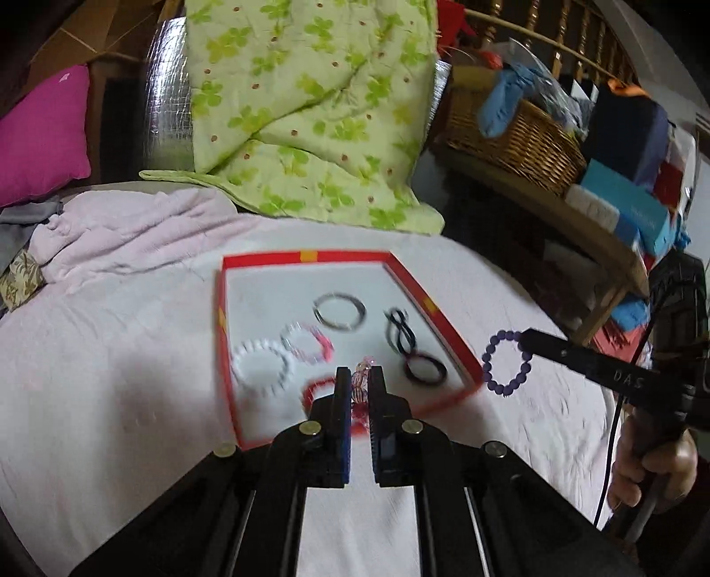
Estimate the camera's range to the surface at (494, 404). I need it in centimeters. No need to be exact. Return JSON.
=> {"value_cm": 29}
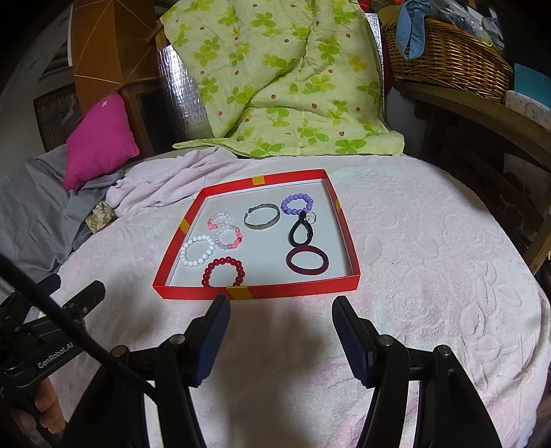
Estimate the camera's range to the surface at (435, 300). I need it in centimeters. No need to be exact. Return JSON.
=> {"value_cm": 21}
